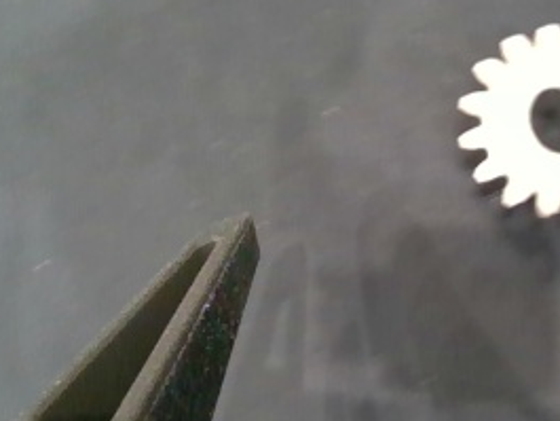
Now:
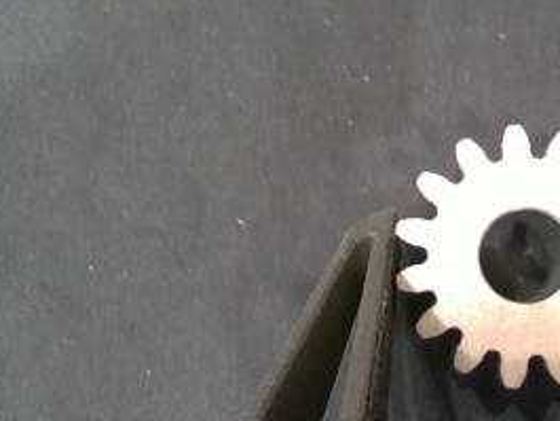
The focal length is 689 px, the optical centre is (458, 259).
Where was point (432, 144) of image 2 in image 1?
[476, 54]
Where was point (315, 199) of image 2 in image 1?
[388, 94]
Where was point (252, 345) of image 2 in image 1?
[339, 205]
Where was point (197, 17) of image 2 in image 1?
out of view
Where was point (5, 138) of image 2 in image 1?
[147, 43]
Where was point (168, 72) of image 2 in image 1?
out of view
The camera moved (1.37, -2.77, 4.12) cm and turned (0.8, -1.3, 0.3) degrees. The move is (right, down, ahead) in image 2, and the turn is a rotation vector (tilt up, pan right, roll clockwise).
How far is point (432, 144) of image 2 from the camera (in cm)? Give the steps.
In image 1: (476, 54)
Lens distortion: small
Without the rotation = (476, 54) rotated by (-0.8, 1.3, -0.3) degrees = (491, 64)
Disparity in y = 64 - 144 = -80 px
Pixels from centre = 64 - 259 = -195 px
Depth = (focal length * move down - pixels from centre * move ahead) / disparity = (689 * (-2.77) - (-195) * 4.12) / (-80) = (-1908.53 - (-803.4)) / (-80) = -1105.13 / (-80) = 13.8 cm
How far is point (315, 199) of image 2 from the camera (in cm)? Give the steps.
In image 1: (388, 94)
Lens distortion: small
Without the rotation = (388, 94) rotated by (-0.8, 1.3, -0.3) degrees = (403, 105)
Disparity in y = 105 - 199 = -94 px
Pixels from centre = 105 - 259 = -154 px
Depth = (focal length * move down - pixels from centre * move ahead) / disparity = (689 * (-2.77) - (-154) * 4.12) / (-94) = (-1908.53 - (-634.48)) / (-94) = -1274.05 / (-94) = 13.6 cm
